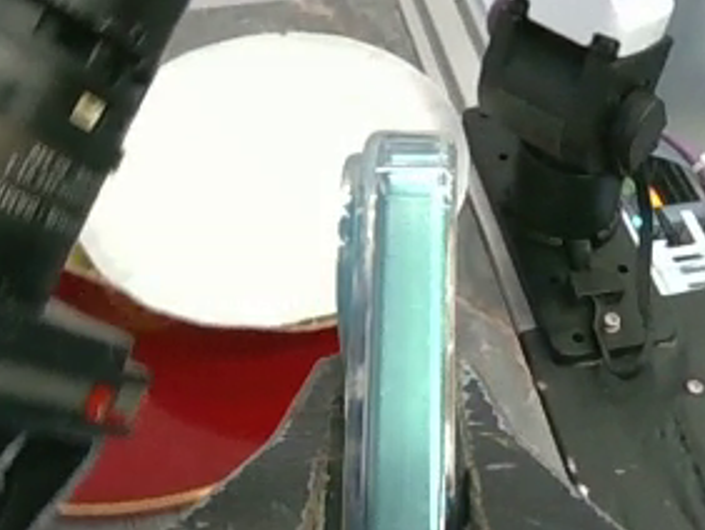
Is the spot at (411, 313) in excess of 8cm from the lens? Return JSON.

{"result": true}

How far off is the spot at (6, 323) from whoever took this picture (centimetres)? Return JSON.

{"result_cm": 18.9}

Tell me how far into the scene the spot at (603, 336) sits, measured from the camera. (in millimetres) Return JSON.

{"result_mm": 505}

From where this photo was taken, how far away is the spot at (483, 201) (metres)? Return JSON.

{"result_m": 0.581}

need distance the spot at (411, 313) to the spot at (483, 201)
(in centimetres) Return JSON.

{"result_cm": 48.8}

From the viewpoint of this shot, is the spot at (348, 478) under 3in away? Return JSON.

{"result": false}

